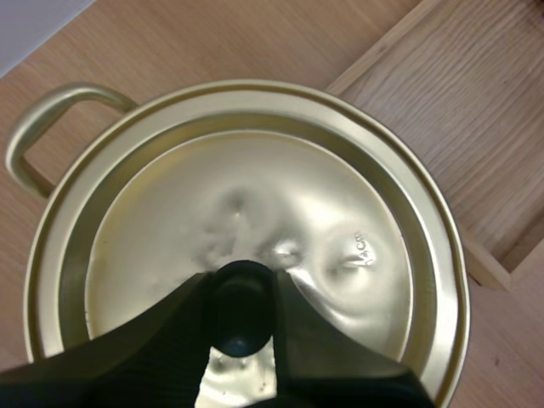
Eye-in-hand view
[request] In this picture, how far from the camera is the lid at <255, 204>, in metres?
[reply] Looks like 0.139 metres.
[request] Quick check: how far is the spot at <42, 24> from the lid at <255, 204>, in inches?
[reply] 7.3 inches or so.
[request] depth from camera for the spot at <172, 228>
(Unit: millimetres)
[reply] The spot at <172, 228> sits about 139 millimetres away.
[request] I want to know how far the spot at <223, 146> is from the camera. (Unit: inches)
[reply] Close to 5.5 inches.
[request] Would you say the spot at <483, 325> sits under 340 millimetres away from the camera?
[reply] Yep.
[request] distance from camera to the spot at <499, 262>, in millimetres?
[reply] About 206 millimetres from the camera.
